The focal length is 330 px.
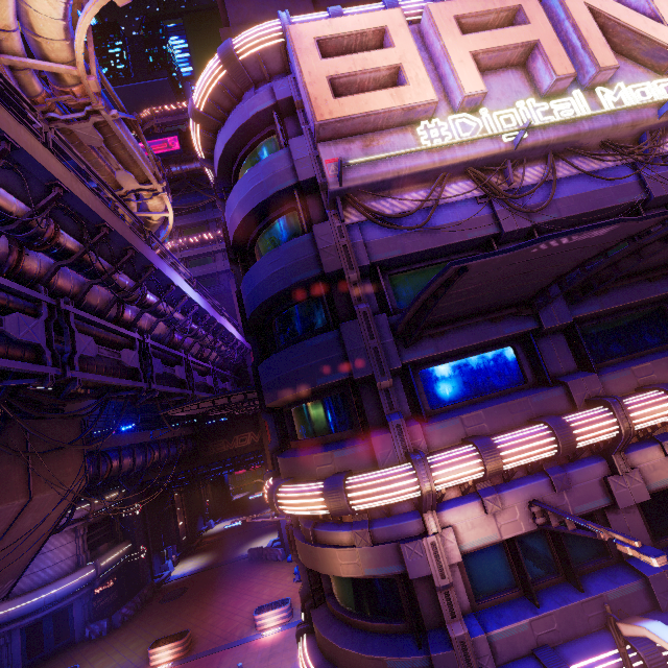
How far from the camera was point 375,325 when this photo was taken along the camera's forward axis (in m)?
8.84

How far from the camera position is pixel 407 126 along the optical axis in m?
9.38

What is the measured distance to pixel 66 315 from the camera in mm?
10664

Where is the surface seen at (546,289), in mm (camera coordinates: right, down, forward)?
(5386, -1125, 8469)

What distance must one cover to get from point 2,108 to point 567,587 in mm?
17108

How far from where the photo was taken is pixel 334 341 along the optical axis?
9.02 m

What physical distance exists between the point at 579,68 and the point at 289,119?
8.77m

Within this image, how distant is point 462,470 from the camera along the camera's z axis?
757cm

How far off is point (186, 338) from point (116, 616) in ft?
72.1

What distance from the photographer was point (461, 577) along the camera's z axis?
829cm

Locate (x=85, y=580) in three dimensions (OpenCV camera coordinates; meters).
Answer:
(-18.27, 18.12, 24.52)

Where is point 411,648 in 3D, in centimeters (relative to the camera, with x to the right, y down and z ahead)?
(179, 723, 767)

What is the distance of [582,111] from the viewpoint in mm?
9672

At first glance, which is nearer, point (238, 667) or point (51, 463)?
point (51, 463)

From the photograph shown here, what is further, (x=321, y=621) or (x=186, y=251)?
(x=186, y=251)

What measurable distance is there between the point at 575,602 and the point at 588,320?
23.8ft

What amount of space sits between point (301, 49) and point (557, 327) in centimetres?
1038

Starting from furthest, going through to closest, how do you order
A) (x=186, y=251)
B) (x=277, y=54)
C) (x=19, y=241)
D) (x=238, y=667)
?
(x=186, y=251) > (x=238, y=667) > (x=277, y=54) > (x=19, y=241)

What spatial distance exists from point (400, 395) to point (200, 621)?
957 inches

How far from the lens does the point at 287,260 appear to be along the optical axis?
9.82m

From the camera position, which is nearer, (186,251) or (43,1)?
(43,1)

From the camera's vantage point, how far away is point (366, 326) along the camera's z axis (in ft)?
29.1

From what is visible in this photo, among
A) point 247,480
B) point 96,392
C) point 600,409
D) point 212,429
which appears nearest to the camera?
point 600,409
